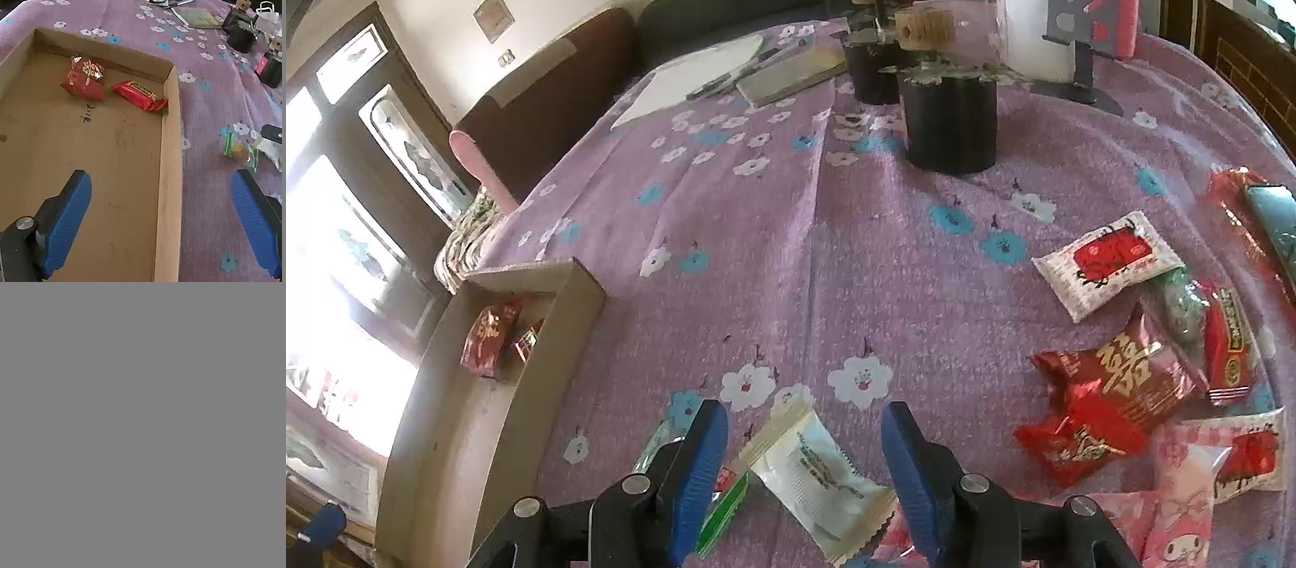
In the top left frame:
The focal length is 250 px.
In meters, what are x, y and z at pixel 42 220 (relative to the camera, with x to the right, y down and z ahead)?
(-0.036, 0.030, 0.082)

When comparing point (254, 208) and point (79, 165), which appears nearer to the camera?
point (254, 208)

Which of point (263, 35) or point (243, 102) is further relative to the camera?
point (263, 35)

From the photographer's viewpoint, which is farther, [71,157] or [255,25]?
[255,25]

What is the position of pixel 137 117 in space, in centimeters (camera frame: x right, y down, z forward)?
(-0.4, -2.8, 29.2)

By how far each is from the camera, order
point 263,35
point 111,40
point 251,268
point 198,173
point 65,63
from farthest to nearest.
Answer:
1. point 263,35
2. point 111,40
3. point 65,63
4. point 198,173
5. point 251,268

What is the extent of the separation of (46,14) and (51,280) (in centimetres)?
39.2

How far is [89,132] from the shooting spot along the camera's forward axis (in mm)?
262

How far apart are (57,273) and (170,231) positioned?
4.01 inches

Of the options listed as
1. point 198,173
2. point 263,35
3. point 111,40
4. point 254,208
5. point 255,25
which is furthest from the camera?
point 263,35

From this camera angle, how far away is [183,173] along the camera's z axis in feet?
0.882

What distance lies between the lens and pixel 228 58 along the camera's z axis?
43.7 cm

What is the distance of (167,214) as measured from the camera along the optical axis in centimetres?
21.4

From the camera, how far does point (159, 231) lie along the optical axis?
21.5 cm

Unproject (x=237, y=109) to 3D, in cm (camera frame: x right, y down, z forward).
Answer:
(14.9, -4.6, 35.6)

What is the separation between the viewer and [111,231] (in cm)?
20.9

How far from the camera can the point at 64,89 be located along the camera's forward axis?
0.286m

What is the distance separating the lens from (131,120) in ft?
0.944

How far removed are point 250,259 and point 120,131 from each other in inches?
7.90

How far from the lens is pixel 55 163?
230 millimetres

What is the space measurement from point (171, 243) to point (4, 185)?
15.6 centimetres

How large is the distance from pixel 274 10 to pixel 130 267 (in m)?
1.723

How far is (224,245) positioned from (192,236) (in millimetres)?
36
